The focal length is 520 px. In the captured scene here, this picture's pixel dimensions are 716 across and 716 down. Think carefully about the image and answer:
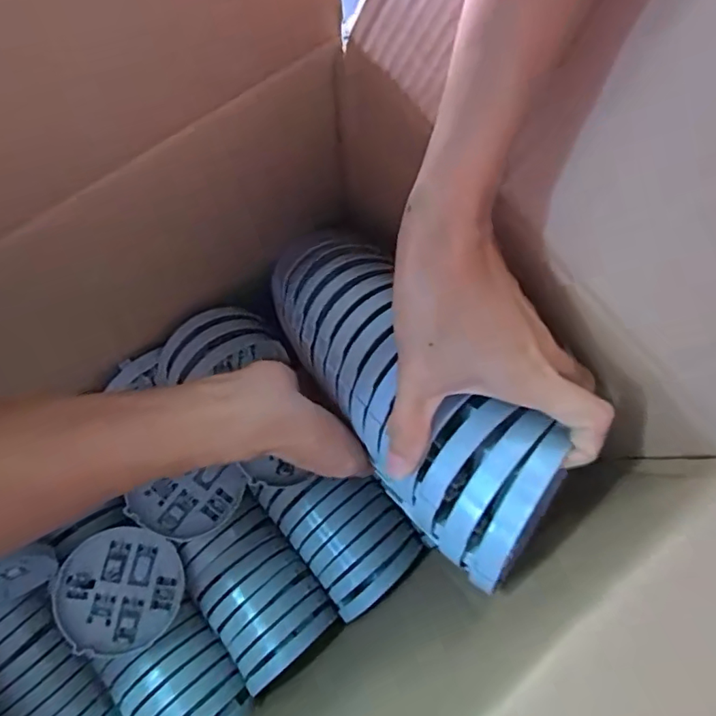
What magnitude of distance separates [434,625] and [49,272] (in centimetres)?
48.7

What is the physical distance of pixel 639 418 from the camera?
0.919 ft

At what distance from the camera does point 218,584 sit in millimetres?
492

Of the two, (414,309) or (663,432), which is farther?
(663,432)

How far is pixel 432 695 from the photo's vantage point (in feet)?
1.700

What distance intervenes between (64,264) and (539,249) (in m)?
0.280

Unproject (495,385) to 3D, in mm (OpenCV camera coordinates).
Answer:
(66, 13, 247)

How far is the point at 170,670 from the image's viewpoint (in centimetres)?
48.4

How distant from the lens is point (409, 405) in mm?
258

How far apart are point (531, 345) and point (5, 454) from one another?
242 mm

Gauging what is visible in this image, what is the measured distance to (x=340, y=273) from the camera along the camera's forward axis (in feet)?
1.154

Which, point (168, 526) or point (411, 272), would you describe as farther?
point (168, 526)

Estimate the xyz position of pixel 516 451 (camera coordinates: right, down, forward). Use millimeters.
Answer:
(83, 49, 270)

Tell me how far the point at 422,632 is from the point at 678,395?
1.373ft

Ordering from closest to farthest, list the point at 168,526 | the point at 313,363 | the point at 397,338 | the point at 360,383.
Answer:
the point at 397,338 → the point at 360,383 → the point at 313,363 → the point at 168,526

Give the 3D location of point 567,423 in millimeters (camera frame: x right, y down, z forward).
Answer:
(102, 32, 252)

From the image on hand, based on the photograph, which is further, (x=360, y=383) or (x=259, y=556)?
(x=259, y=556)

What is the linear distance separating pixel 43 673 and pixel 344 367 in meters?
0.418

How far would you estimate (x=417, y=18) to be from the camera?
0.250 metres

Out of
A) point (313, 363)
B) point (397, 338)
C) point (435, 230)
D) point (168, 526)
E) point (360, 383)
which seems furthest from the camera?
point (168, 526)

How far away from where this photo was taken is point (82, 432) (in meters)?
0.252

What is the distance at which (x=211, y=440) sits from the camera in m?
0.285

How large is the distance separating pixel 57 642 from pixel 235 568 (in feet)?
0.576
